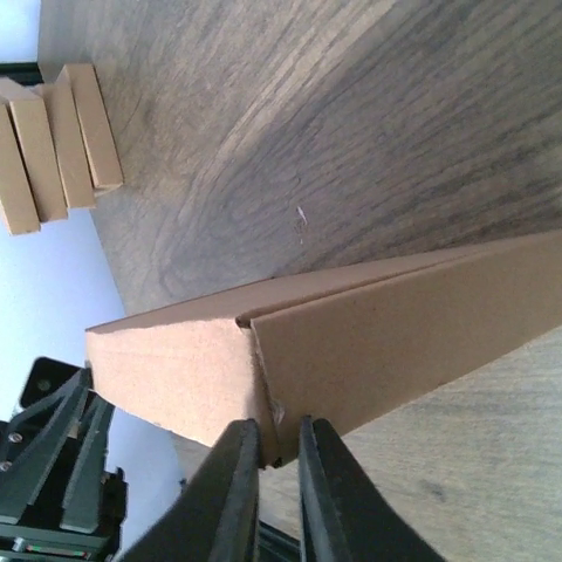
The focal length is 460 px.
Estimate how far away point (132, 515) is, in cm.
70.8
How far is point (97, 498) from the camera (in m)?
0.244
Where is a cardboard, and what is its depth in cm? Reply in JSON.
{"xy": [342, 344], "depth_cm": 10.3}
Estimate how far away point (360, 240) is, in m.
0.244
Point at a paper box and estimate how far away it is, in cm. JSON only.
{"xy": [80, 76], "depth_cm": 49.6}
